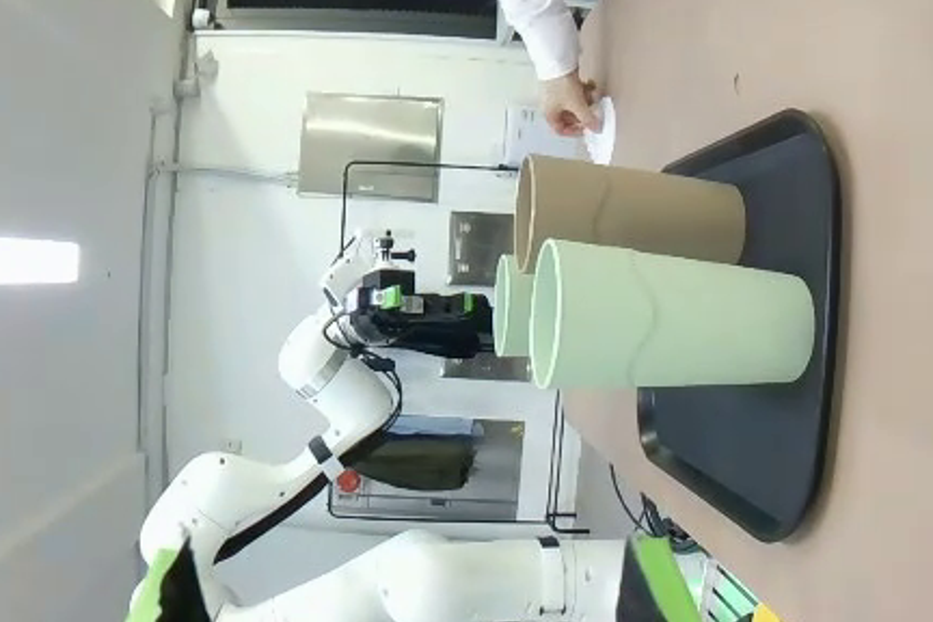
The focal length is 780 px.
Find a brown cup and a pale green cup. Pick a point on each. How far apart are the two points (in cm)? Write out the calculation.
Brown cup: at (579, 201), depth ≈ 50.2 cm
Pale green cup: at (623, 318), depth ≈ 40.2 cm
Difference across the image ≈ 8.0 cm
Depth difference = 50.2 − 40.2 = 10.0 cm
Total distance = √(difference across the image² + depth difference²) = √(8.0² + 10.0²) = 12.8 cm
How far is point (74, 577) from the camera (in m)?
3.32
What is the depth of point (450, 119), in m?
4.39
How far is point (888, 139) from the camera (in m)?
0.34
